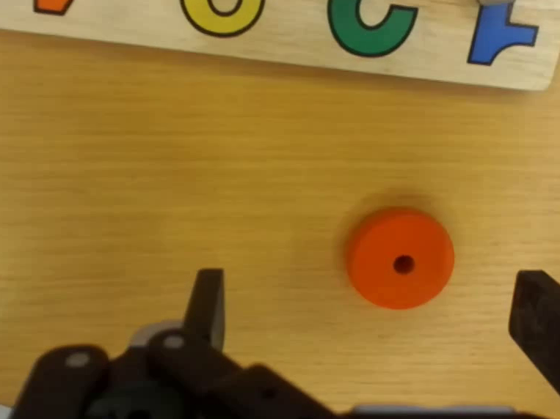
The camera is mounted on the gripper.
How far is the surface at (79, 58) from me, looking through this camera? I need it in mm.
Depth: 173mm.

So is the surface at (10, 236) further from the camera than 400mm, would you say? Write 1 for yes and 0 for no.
0

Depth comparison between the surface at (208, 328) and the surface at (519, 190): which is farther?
The surface at (519, 190) is the farther one.

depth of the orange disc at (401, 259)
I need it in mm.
The orange disc at (401, 259) sits about 191mm away.

